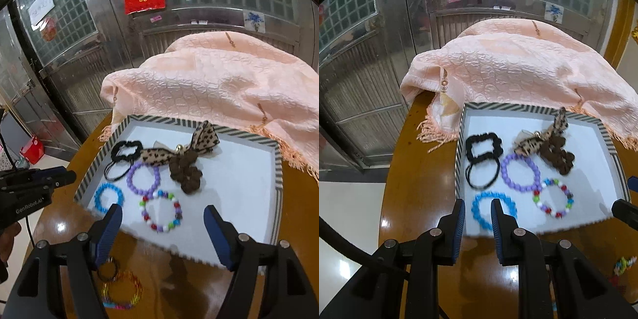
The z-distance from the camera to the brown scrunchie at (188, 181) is 9.0 inches.
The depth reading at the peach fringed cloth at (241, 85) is 10.5 inches.
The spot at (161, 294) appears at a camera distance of 5.9 inches.
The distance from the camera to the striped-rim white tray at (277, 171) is 7.6 inches.
